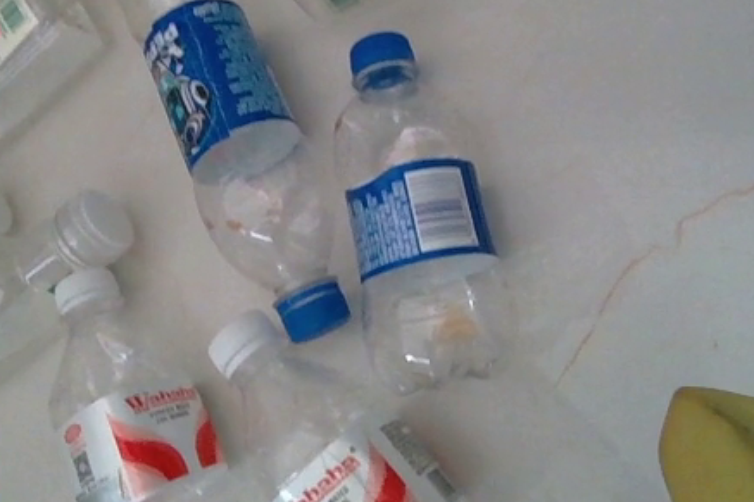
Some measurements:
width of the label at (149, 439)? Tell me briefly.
About 6.2 cm.

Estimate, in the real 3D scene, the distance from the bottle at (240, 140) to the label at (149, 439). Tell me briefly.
The distance is about 13.9 cm.

